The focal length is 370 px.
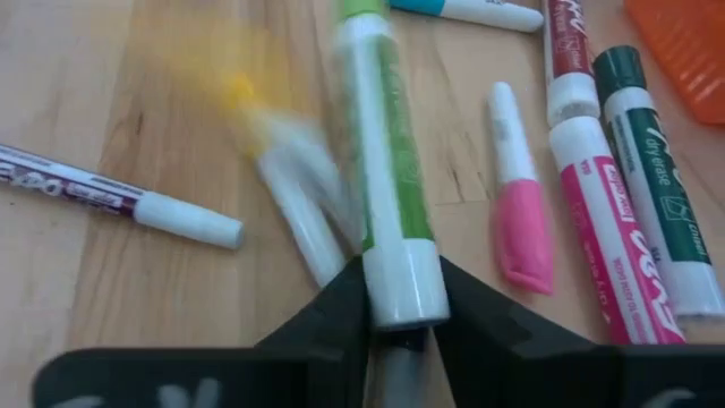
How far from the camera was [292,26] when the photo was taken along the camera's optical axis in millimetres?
160

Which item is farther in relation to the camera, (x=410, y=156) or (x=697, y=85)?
(x=697, y=85)

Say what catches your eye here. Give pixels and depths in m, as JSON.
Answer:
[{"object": "green marker", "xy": [380, 149], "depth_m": 0.096}, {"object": "yellow marker", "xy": [273, 136], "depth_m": 0.122}]

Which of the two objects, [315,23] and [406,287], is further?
[315,23]

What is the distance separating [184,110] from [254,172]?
38 millimetres

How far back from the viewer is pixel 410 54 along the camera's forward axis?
0.162m

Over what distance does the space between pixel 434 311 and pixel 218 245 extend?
67 mm

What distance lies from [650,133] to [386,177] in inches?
4.50

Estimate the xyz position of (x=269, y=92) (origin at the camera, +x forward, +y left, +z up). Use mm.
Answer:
(142, 37, 44)

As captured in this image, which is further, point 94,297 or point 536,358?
point 94,297

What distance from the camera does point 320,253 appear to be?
0.106 metres

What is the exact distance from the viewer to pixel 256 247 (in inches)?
4.47

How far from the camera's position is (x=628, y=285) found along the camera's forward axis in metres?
0.109

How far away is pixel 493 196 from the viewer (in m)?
0.133

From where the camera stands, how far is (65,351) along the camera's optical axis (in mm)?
94

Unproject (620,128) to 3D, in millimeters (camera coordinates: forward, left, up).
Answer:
(146, -103, 31)

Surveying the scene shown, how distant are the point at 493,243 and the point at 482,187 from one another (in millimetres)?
22

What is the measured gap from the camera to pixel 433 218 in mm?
127
